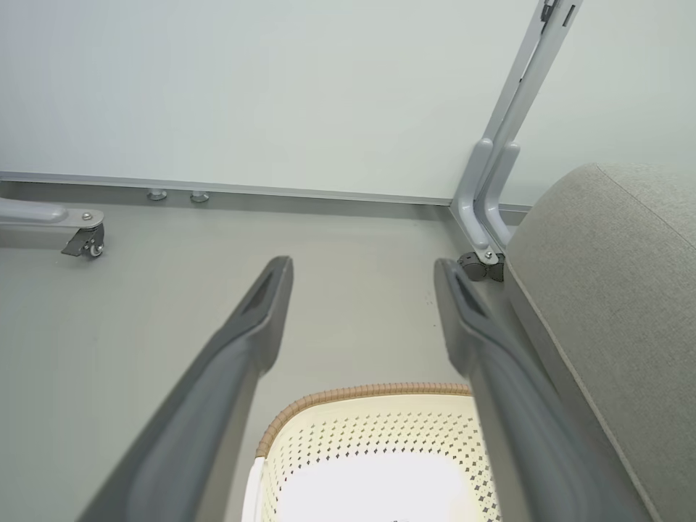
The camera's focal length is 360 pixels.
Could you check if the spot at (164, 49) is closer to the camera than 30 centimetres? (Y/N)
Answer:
N
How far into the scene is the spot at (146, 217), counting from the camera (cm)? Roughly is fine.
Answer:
73 centimetres
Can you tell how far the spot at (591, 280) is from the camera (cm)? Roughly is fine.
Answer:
46 centimetres
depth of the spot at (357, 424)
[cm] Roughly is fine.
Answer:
41 centimetres
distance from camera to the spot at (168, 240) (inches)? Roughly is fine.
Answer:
27 inches
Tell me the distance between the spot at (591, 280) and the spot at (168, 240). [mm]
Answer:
714 millimetres
